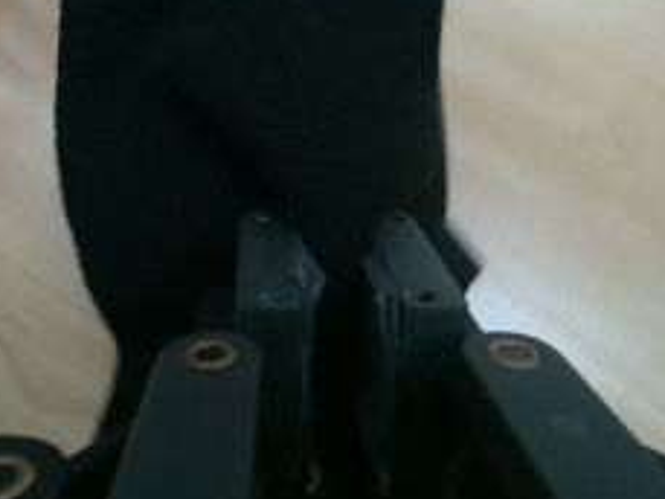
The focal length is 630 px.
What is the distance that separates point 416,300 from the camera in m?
0.079

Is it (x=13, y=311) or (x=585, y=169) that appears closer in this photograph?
(x=13, y=311)

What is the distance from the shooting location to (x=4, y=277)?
0.579 ft

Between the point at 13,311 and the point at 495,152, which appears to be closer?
the point at 13,311

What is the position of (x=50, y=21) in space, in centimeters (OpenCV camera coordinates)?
(-8.9, -7.2, 18.9)

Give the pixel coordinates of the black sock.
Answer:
(262, 59)

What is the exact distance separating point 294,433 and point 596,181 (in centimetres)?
16.8

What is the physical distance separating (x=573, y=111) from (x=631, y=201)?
0.034 metres

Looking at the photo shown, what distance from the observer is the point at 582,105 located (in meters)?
0.216

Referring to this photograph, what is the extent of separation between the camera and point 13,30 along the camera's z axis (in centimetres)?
18.6

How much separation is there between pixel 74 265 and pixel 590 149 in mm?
168

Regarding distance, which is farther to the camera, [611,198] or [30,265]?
[611,198]

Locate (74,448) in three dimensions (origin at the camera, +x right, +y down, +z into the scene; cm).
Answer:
(-7.3, 5.6, 17.4)

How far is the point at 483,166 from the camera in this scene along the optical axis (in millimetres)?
207

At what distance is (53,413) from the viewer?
0.571ft

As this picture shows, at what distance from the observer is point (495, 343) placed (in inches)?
2.98

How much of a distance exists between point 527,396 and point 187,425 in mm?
34

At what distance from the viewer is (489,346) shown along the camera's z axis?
0.246 feet
